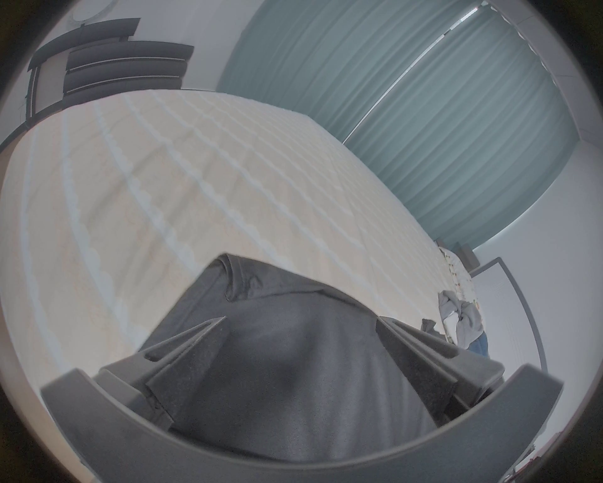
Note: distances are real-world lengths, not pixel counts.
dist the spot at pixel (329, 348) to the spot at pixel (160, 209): 23.8 centimetres
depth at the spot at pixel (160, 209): 13.9 centimetres
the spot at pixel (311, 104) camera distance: 115.6 centimetres
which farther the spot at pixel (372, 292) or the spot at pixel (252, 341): the spot at pixel (372, 292)
